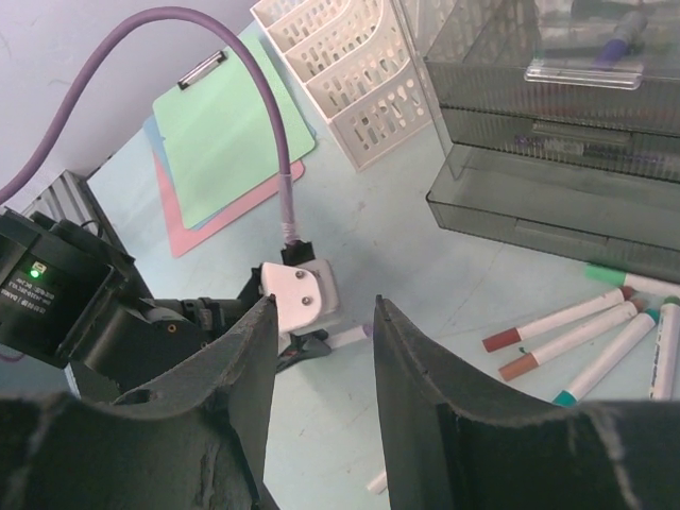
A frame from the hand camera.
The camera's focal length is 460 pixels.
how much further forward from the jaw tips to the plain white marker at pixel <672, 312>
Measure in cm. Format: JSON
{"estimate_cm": 10.0}
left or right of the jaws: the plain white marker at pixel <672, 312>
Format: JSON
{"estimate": "right"}
